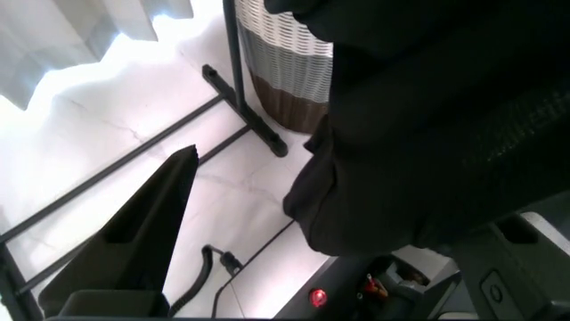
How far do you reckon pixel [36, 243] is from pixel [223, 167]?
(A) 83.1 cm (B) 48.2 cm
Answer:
(B) 48.2 cm
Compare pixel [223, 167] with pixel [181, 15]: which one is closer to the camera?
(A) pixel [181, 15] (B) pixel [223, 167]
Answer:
(B) pixel [223, 167]
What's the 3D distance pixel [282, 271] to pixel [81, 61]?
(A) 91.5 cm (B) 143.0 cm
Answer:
(A) 91.5 cm
